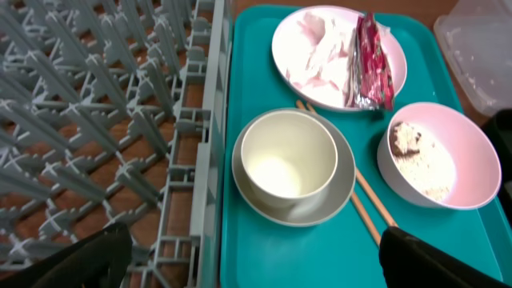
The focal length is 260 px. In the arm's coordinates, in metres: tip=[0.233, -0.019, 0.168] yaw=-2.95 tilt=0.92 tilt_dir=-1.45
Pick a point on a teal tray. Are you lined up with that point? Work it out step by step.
Teal tray: pixel (280, 256)
Spot straight below the gripper: (239, 259)
Error right in the picture ≈ 0.039 m
Error up in the picture ≈ 0.004 m
Picture right, in the arm's axes = (cos(yaw), sin(yaw)) = (cos(-2.95), sin(-2.95)) = (-0.982, -0.190)
Picture up, in the arm's axes = (-sin(yaw), cos(yaw)) = (0.190, -0.982)
Move = error right * picture right + error up * picture up = 0.039 * (-0.982, -0.190) + 0.004 * (0.190, -0.982) = (-0.038, -0.011) m
Goal = tip + move = (0.233, -0.019) + (-0.038, -0.011) = (0.195, -0.030) m
Length of the move = sqrt((-0.038)^2 + (-0.011)^2) = 0.040 m
Lined up (within 0.02 m)? 0.040 >= 0.02, so no
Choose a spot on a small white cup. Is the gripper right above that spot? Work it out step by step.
Small white cup: pixel (289, 146)
Spot straight below the gripper: (239, 259)
Error right in the picture ≈ 0.035 m
Error up in the picture ≈ 0.082 m
Picture right, in the arm's axes = (cos(yaw), sin(yaw)) = (cos(-2.95), sin(-2.95)) = (-0.982, -0.190)
Picture up, in the arm's axes = (-sin(yaw), cos(yaw)) = (0.190, -0.982)
Move = error right * picture right + error up * picture up = 0.035 * (-0.982, -0.190) + 0.082 * (0.190, -0.982) = (-0.019, -0.087) m
Goal = tip + move = (0.233, -0.019) + (-0.019, -0.087) = (0.214, -0.106) m
Length of the move = sqrt((-0.019)^2 + (-0.087)^2) = 0.089 m
Lined up (within 0.02 m)? 0.089 >= 0.02, so no
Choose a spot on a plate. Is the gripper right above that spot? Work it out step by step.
Plate: pixel (306, 214)
Spot straight below the gripper: (239, 259)
Error right in the picture ≈ 0.057 m
Error up in the picture ≈ 0.036 m
Picture right, in the arm's axes = (cos(yaw), sin(yaw)) = (cos(-2.95), sin(-2.95)) = (-0.982, -0.190)
Picture up, in the arm's axes = (-sin(yaw), cos(yaw)) = (0.190, -0.982)
Move = error right * picture right + error up * picture up = 0.057 * (-0.982, -0.190) + 0.036 * (0.190, -0.982) = (-0.049, -0.046) m
Goal = tip + move = (0.233, -0.019) + (-0.049, -0.046) = (0.184, -0.065) m
Length of the move = sqrt((-0.049)^2 + (-0.046)^2) = 0.067 m
Lined up (within 0.02 m)? 0.067 >= 0.02, so no
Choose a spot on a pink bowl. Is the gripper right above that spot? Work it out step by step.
Pink bowl: pixel (466, 143)
Spot straight below the gripper: (239, 259)
Error right in the picture ≈ 0.250 m
Error up in the picture ≈ 0.120 m
Picture right, in the arm's axes = (cos(yaw), sin(yaw)) = (cos(-2.95), sin(-2.95)) = (-0.982, -0.190)
Picture up, in the arm's axes = (-sin(yaw), cos(yaw)) = (0.190, -0.982)
Move = error right * picture right + error up * picture up = 0.250 * (-0.982, -0.190) + 0.120 * (0.190, -0.982) = (-0.223, -0.165) m
Goal = tip + move = (0.233, -0.019) + (-0.223, -0.165) = (0.010, -0.184) m
Length of the move = sqrt((-0.223)^2 + (-0.165)^2) = 0.277 m
Lined up (within 0.02 m)? 0.277 >= 0.02, so no
